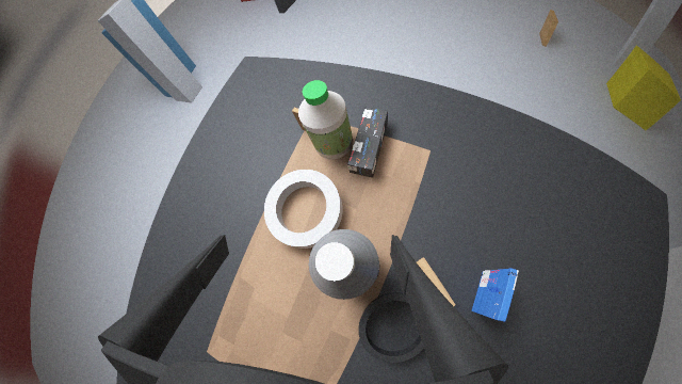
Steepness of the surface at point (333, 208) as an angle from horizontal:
1 degree
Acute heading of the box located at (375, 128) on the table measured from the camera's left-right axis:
73 degrees
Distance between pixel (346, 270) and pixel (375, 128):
244 mm
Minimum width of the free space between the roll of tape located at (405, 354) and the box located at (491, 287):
64 mm
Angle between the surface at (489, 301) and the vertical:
0 degrees
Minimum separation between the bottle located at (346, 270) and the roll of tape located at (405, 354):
18 mm
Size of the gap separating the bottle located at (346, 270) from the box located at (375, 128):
99 mm
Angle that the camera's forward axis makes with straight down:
21 degrees
